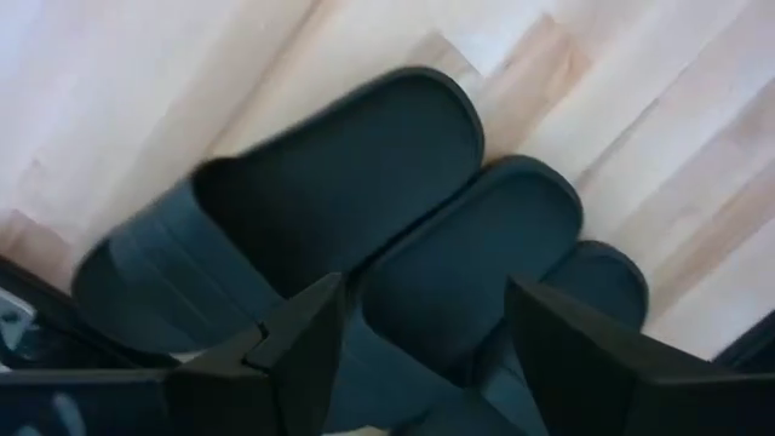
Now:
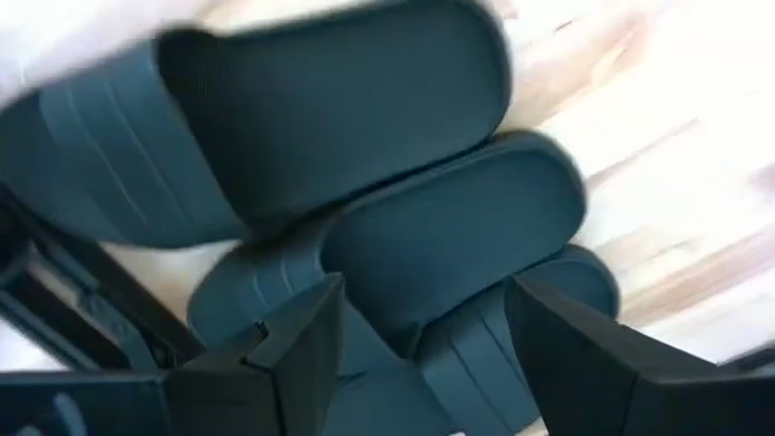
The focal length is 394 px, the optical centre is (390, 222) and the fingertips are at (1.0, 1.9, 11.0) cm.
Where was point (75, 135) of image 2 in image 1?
[143, 270]
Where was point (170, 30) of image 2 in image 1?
[199, 167]
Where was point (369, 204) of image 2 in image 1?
[395, 254]
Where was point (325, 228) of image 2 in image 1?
[361, 286]
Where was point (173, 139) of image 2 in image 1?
[222, 253]
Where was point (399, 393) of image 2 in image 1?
[467, 420]
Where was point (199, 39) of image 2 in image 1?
[222, 165]
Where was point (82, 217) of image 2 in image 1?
[158, 337]
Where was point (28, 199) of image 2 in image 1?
[119, 338]
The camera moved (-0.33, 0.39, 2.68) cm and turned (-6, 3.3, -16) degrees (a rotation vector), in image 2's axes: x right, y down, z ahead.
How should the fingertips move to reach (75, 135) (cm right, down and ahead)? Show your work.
Same point in image 1: (143, 270)
Lens distortion: small
Without the rotation = (143, 270) rotated by (6, -3.3, 16) degrees = (112, 154)
Shift in x = 112 - 75 = 37 px
Pixels from centre = 112 - 390 = -278 px
Depth = (focal length * move right - pixels from centre * move ahead) / shift = (394 * (-0.33) - (-278) * 2.68) / 37 = (-130.02 - (-745.04)) / 37 = 615.02 / 37 = 16.6 cm
Right of the camera ≈ -13.5 cm
Down from the camera ≈ -3.7 cm
Offset = (right, down, depth) - fingertips = (-13.5, -3.7, 16.6) - (1.0, 1.9, 11.0) = (-14.5, -5.6, 5.6) cm
Between the fingers? no
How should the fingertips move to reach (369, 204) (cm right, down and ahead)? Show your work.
Same point in image 1: (395, 254)
Lens distortion: small
Without the rotation = (395, 254) rotated by (6, -3.3, 16) degrees = (369, 210)
Shift in y = 210 - 204 = 6 px, too small to triangulate
Depth ≈ 21.1 cm
Right of the camera = (x - centre x) * depth / focal length = (369 - 390) * 21.1 / 394 = -1.1 cm
Down from the camera = (y - centre y) * depth / focal length = (204 - 222) * 21.1 / 394 = -1.0 cm
Offset = (right, down, depth) - fingertips = (-1.1, -1.0, 21.1) - (1.0, 1.9, 11.0) = (-2.1, -2.9, 10.1) cm
Between the fingers? no
